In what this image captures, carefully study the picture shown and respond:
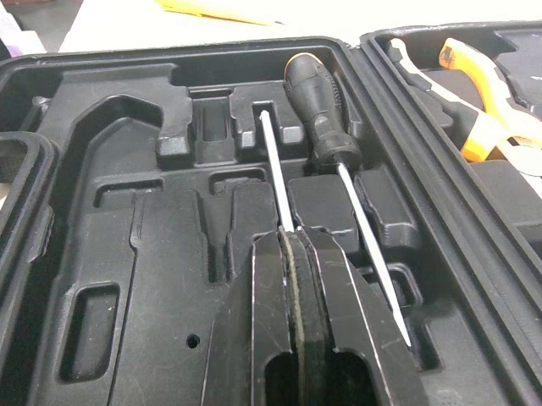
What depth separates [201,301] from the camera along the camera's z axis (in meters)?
0.103

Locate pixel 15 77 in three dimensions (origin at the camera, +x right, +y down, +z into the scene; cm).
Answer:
(-13.7, -6.8, 17.5)

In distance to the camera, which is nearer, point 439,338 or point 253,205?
point 439,338

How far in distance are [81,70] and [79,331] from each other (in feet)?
0.491

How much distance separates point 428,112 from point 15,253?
0.170 m

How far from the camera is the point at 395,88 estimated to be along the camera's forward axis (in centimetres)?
16.5

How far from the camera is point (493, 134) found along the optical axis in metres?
0.142

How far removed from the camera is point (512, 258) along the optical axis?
10.4 centimetres

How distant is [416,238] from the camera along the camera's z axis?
0.388 ft

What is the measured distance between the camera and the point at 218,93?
0.193 metres

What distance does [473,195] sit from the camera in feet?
0.395

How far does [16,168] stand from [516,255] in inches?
7.81

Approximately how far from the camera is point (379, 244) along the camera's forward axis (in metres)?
0.119

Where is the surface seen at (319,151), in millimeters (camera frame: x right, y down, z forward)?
(21, -23, 145)

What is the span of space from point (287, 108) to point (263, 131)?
0.78 inches

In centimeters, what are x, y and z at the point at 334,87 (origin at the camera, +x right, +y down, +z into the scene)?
(3.2, -6.0, 17.0)

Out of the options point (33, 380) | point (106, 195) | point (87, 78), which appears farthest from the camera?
point (87, 78)

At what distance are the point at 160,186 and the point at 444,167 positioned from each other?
121 mm

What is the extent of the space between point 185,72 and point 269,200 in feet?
0.358

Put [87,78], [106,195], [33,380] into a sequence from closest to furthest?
[33,380] < [106,195] < [87,78]

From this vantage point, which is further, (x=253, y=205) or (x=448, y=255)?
(x=253, y=205)

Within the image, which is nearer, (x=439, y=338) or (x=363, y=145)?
(x=439, y=338)

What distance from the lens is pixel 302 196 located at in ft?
0.424
